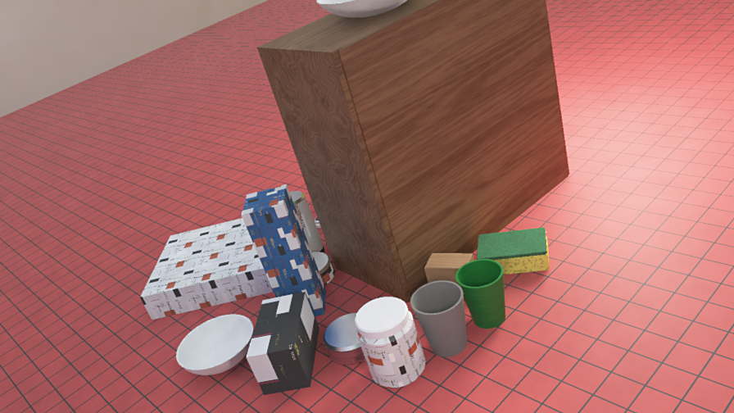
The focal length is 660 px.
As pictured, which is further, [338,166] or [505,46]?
[505,46]

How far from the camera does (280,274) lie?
3.488 feet

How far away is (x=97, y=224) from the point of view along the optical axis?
1.705 meters

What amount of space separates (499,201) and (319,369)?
0.432m

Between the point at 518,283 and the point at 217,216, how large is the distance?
787 millimetres

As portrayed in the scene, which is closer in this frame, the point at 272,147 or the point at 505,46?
the point at 505,46

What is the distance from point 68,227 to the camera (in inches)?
68.50

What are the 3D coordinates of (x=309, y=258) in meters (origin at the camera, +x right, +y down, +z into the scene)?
(-0.096, 0.086, 1.089)

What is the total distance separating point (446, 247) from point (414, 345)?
24.5 cm

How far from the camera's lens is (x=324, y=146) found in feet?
3.333

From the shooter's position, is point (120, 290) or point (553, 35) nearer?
point (120, 290)

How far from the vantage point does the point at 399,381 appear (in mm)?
900

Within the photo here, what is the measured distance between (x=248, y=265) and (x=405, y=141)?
40.5 centimetres

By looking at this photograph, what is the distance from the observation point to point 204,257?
1.274m

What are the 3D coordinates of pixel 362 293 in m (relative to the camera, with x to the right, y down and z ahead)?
(-0.008, 0.149, 1.127)

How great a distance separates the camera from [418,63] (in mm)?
968

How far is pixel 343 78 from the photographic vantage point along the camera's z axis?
0.893 meters
